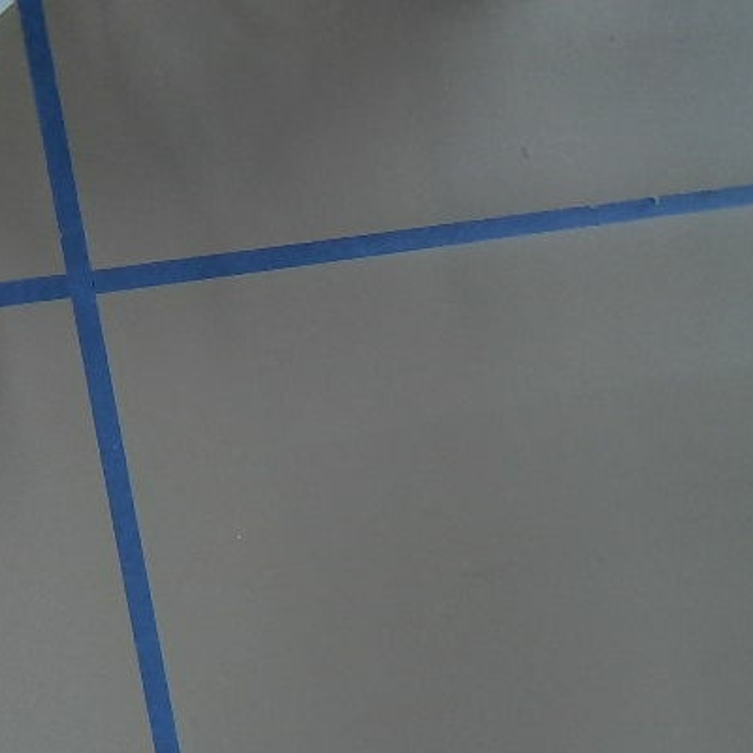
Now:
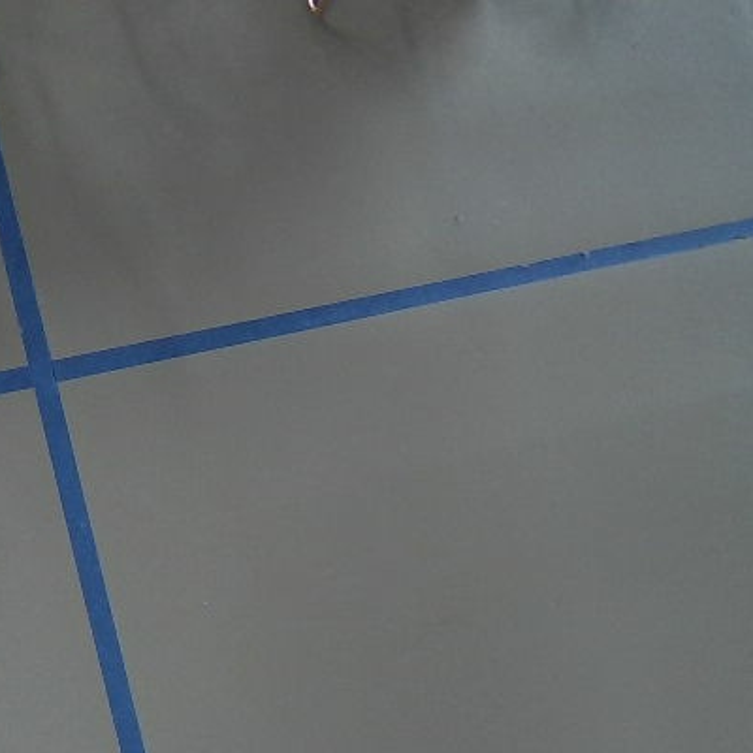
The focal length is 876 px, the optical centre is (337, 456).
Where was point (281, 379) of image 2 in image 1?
[331, 308]
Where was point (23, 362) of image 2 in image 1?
[61, 270]
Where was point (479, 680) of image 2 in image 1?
[513, 635]
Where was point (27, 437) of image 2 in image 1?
[61, 350]
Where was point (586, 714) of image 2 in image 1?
[619, 677]
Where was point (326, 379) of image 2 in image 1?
[378, 311]
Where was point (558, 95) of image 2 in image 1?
[640, 26]
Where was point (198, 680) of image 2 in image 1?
[226, 616]
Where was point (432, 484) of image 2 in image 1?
[479, 430]
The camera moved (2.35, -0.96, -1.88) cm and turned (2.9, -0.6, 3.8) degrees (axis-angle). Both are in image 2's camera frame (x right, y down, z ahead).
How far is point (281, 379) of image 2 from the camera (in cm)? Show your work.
Same point in image 1: (331, 308)
Lens distortion: small
Without the rotation = (331, 308) rotated by (-2.9, 0.6, -3.8) degrees = (332, 354)
Shift in x = 332 - 281 = 51 px
Pixels from centre = 332 - 337 = -5 px
Depth = (focal length * move right - pixels from centre * move ahead) / shift = (876 * 2.35 - (-5) * (-1.88)) / 51 = (2058.6 - 9.4) / 51 = 2049.2 / 51 = 40.2 cm
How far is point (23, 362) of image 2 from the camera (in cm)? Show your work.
Same point in image 1: (61, 270)
Lens distortion: small
Without the rotation = (61, 270) rotated by (-2.9, 0.6, -3.8) degrees = (63, 334)
Shift in x = 63 - 23 = 40 px
Pixels from centre = 63 - 337 = -274 px
Depth = (focal length * move right - pixels from centre * move ahead) / shift = (876 * 2.35 - (-274) * (-1.88)) / 40 = (2058.6 - 515.12) / 40 = 1543.48 / 40 = 38.6 cm
